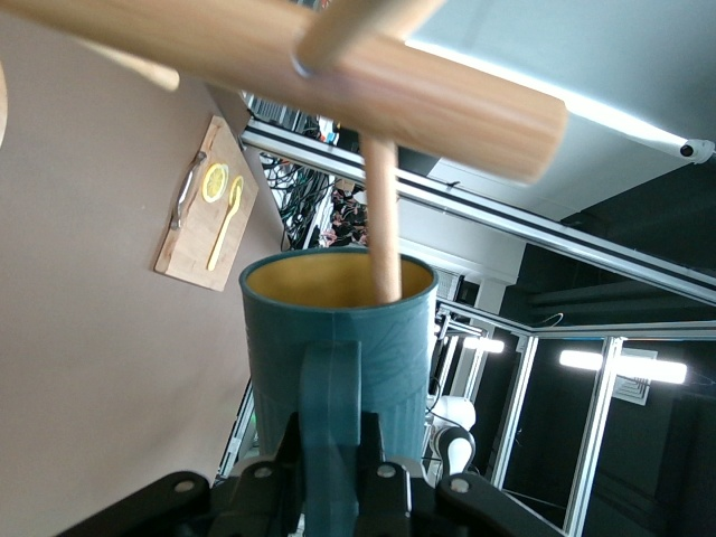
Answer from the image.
Which has the lower depth value, pixel x=298, y=286 or pixel x=335, y=437?
pixel x=335, y=437
Depth reading at the peg seen at x=382, y=224 (cm)?
approximately 13.9 cm
what is distance of pixel x=348, y=270 to the camera
[cm]
approximately 20.7 cm
